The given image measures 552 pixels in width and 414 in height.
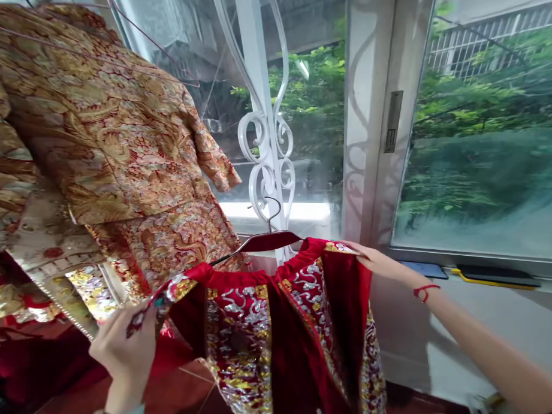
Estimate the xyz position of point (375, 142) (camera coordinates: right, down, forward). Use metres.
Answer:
(0.270, -0.236, 0.538)

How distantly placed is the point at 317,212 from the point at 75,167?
1.155m

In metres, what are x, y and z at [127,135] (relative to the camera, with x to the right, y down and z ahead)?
(-0.314, -0.201, 0.387)

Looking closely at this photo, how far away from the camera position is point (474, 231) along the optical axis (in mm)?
611

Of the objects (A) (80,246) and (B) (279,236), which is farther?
(A) (80,246)

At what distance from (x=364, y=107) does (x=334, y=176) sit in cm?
25.2

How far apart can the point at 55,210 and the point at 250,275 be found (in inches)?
16.53

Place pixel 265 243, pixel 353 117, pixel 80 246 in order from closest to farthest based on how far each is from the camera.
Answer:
1. pixel 265 243
2. pixel 80 246
3. pixel 353 117

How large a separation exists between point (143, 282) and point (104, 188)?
30.4cm

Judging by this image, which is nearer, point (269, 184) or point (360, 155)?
point (269, 184)

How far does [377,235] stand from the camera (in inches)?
27.07

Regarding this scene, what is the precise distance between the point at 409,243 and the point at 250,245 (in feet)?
2.013

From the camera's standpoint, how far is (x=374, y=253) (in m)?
0.411

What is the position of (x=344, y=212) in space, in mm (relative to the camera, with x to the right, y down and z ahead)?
(239, 25, 688)

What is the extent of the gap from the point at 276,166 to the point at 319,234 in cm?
50.2

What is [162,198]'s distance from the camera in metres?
0.452

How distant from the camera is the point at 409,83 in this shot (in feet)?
1.486

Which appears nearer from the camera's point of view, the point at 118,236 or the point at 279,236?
the point at 279,236

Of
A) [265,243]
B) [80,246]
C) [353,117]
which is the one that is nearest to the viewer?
[265,243]

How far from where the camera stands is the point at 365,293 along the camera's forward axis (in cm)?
46.0

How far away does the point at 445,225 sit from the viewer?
63.1cm

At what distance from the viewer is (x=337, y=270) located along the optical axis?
477 mm

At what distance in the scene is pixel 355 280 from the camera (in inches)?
19.15
